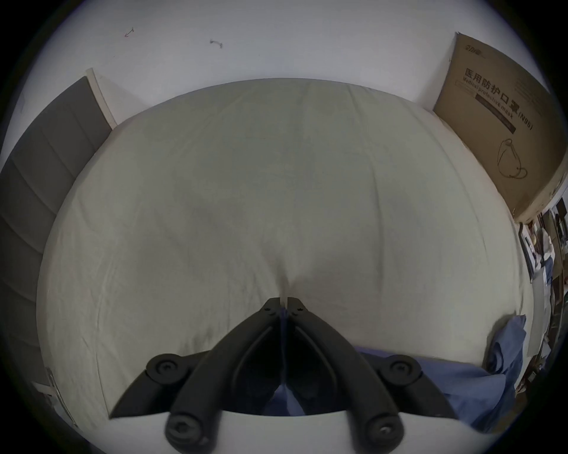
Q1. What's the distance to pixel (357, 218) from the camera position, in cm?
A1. 14.9 cm.

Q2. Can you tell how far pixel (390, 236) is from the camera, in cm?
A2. 14.0 cm.

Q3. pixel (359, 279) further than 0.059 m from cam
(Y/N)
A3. Y.

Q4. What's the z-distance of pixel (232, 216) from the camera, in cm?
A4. 15.0 cm.

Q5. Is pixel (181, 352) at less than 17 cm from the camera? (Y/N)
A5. Y.

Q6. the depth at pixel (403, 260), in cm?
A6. 12.8 cm.

